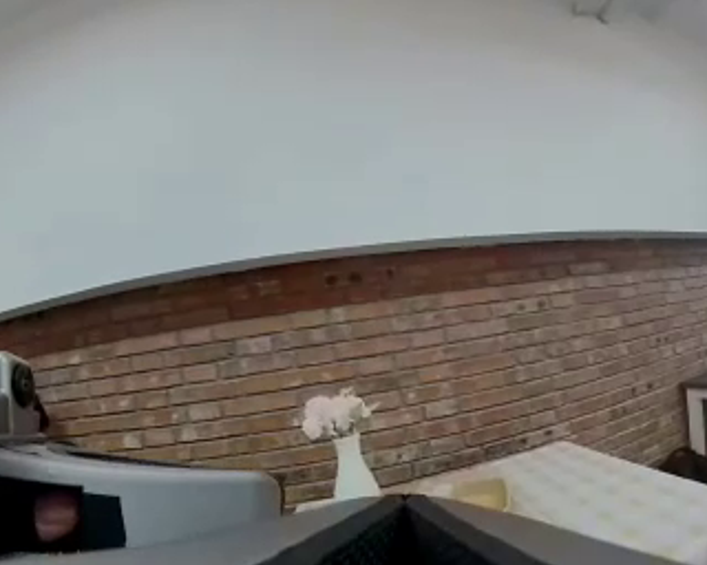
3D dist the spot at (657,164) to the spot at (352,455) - 174 cm
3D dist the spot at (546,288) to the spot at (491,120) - 66 cm
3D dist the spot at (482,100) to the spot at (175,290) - 127 cm
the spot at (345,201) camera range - 101 cm
